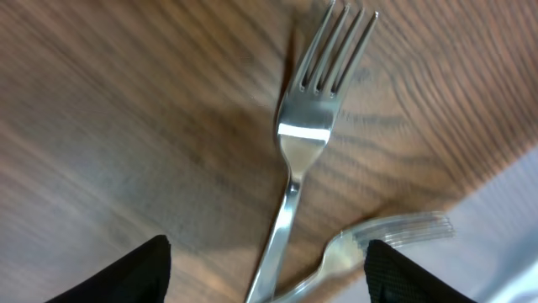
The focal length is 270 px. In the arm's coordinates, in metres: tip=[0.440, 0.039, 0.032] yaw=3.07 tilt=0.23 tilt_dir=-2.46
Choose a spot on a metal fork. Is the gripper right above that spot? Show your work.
Metal fork: pixel (303, 135)
Where the gripper would land: (254, 197)
Gap right in the picture ≈ 0.024 m
Gap up in the picture ≈ 0.030 m
Picture right, in the arm's axes = (cos(yaw), sin(yaw)) = (cos(3.07), sin(3.07)) = (-0.997, 0.072)
Picture up, in the arm's axes = (-sin(yaw), cos(yaw)) = (-0.072, -0.997)
Move = gap right × picture right + gap up × picture up = 0.024 × (-0.997, 0.072) + 0.030 × (-0.072, -0.997) = (-0.026, -0.028) m
Target = tip + move = (0.440, 0.039) + (-0.026, -0.028) = (0.414, 0.011) m
Distance to move = √((-0.026)² + (-0.028)²) = 0.038 m
Lined up (within 0.02 m)? 0.038 ≥ 0.02, so no
